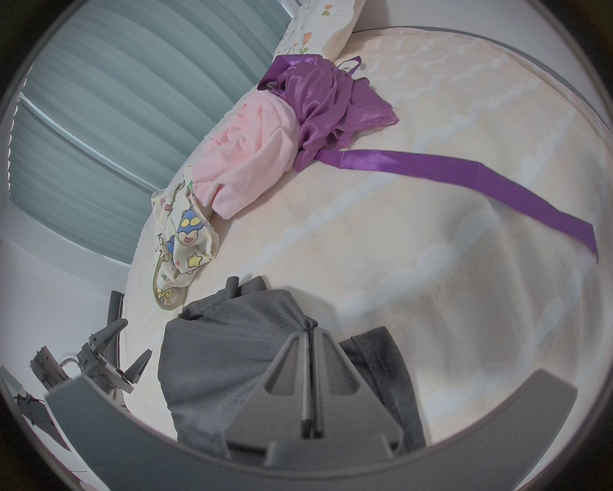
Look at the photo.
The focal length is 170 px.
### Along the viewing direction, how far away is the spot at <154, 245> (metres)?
0.229 metres.

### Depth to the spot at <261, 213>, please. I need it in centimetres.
18.5 centimetres.

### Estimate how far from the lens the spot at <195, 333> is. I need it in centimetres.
15.1 centimetres.

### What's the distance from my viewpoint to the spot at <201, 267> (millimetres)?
219 millimetres.

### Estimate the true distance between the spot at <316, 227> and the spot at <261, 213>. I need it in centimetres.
7.9 centimetres.

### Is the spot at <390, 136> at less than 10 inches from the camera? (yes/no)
Yes.

